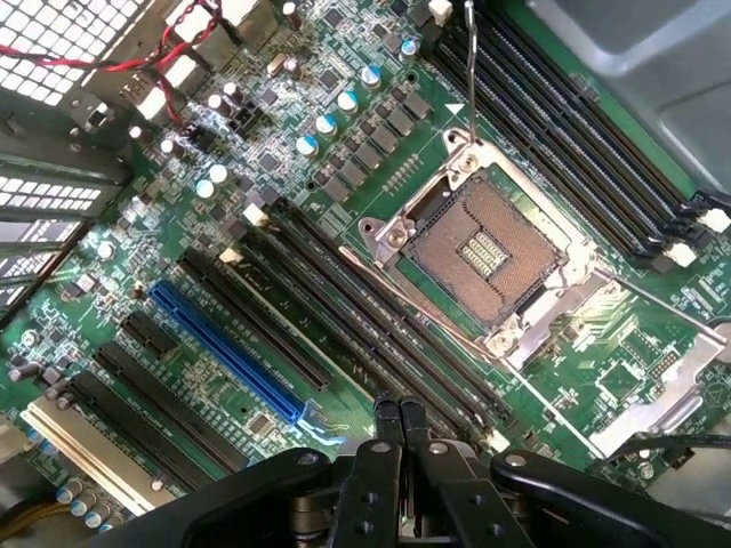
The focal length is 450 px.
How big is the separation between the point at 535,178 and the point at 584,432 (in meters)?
0.125

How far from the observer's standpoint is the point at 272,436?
0.221m

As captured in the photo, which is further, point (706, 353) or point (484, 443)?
point (484, 443)

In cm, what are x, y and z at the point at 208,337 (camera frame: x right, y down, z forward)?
(-7.2, 2.7, 20.5)

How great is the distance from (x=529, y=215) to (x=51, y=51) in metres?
0.194

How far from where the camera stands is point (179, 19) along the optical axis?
174mm

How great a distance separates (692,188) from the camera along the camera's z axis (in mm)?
202

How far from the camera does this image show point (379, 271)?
21.1 centimetres

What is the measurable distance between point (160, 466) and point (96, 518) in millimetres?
44

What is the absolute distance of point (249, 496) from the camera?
0.086 meters

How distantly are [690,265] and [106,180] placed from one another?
0.269 metres

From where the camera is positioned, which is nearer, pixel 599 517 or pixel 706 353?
pixel 599 517

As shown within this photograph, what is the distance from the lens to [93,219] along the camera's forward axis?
0.208m

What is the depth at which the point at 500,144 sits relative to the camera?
20.5cm

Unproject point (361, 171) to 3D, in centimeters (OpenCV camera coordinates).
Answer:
(-0.2, -4.8, 20.0)

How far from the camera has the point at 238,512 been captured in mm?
83

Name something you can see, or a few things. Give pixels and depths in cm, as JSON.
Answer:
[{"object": "open processor socket", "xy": [484, 252], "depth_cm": 20.9}]

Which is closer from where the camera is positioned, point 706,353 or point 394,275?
point 706,353
